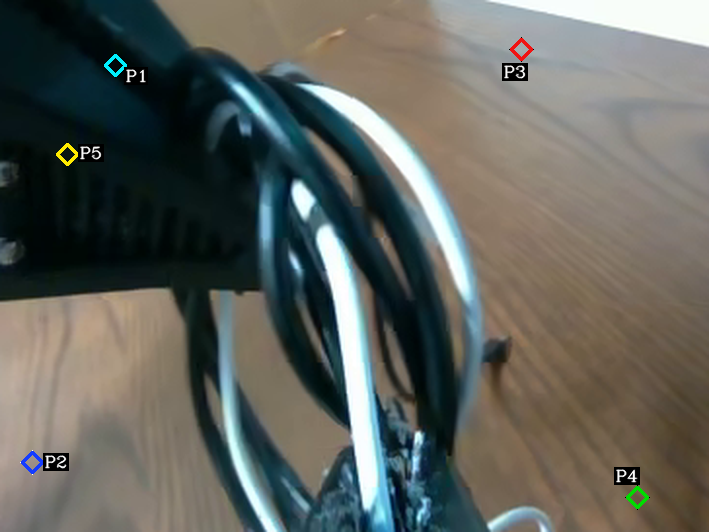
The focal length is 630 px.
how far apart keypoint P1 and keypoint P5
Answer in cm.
2.3 centimeters

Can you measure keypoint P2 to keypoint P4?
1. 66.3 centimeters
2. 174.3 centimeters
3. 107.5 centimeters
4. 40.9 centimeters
4.

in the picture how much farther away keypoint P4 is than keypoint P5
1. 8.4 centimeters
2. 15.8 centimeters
2.

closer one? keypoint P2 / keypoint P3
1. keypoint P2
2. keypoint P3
1.

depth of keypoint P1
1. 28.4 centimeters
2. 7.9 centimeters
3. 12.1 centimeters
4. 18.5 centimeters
3.

